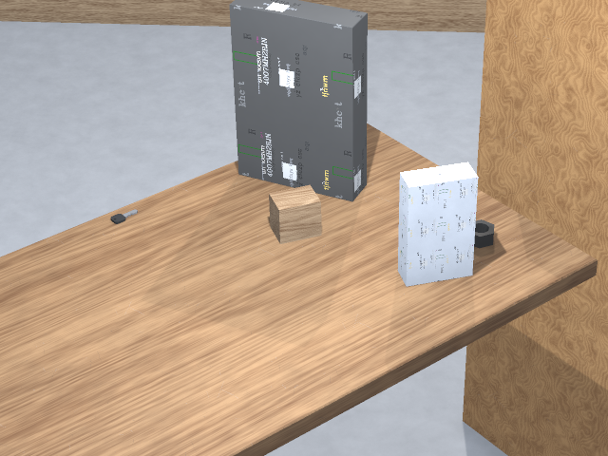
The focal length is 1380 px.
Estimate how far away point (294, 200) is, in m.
1.97
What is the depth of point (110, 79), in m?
4.27
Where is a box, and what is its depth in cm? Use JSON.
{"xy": [437, 223], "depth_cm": 184.8}
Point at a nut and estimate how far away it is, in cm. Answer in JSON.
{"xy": [484, 234], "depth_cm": 196.1}
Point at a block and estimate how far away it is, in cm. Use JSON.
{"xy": [294, 214], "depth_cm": 196.6}
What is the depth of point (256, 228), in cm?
202.1
